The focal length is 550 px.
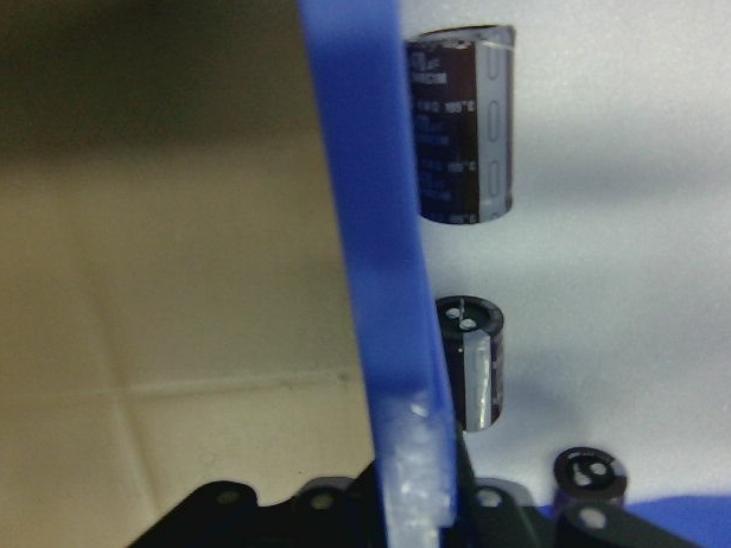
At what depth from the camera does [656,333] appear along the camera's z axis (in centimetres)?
35.6

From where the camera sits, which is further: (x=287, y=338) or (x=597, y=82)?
(x=287, y=338)

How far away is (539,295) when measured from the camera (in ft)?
1.101

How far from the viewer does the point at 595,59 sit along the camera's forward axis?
0.912 feet

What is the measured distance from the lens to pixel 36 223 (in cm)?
29.6

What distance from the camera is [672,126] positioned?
0.296m

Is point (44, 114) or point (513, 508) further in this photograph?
point (44, 114)

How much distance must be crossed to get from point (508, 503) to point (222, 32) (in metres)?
0.246

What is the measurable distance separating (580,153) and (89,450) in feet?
1.174

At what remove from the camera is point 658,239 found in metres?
0.326

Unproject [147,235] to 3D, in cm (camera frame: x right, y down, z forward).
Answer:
(-12.1, -2.1, 30.7)

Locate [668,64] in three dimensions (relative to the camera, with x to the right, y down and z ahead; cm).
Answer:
(15.7, -10.8, 28.2)

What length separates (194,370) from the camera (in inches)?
13.76

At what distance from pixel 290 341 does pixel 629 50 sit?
0.820 feet

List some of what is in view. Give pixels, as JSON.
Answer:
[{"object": "cells", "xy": [461, 125]}, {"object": "blue wall", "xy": [377, 229]}]

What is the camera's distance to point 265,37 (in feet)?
0.887

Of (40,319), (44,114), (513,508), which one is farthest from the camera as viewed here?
(40,319)

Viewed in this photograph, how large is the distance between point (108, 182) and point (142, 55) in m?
0.068
